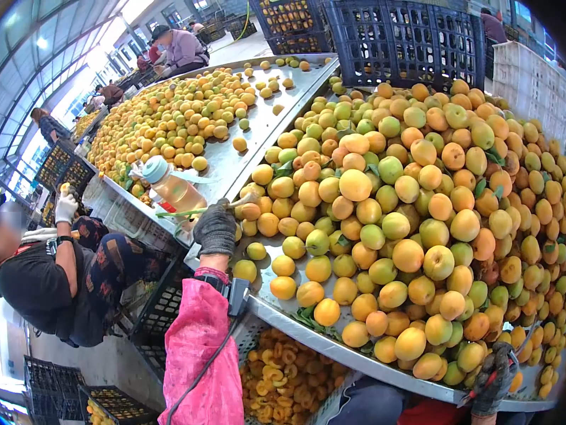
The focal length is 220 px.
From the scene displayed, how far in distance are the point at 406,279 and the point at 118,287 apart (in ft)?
2.923

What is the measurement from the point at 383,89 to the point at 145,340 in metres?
1.141

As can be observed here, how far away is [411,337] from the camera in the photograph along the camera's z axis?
0.790 ft

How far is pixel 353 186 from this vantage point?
1.108 feet

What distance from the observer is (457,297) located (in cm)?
21.5

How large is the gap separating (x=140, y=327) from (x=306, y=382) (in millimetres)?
619

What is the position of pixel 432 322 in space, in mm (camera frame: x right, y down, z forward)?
(222, 154, 233)

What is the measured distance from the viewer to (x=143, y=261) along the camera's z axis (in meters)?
0.661

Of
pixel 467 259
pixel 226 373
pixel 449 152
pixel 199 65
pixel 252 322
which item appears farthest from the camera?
pixel 199 65

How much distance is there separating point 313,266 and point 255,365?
1.579ft

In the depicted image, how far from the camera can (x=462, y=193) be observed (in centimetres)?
26.3

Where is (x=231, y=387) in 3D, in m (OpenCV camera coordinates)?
(-0.063, 0.222, 0.206)

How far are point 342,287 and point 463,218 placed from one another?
0.238m

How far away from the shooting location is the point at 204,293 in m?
0.298

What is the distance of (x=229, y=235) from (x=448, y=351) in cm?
49.1

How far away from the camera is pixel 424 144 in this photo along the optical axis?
1.030 feet

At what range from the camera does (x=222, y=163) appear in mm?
672

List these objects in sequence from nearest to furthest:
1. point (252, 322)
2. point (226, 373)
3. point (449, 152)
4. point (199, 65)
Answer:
point (226, 373) < point (449, 152) < point (252, 322) < point (199, 65)

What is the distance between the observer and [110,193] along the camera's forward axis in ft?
4.085

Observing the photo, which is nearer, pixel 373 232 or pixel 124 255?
pixel 373 232

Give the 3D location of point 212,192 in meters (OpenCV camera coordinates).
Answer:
(-0.202, -0.058, 0.605)

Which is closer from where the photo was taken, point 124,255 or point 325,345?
point 325,345
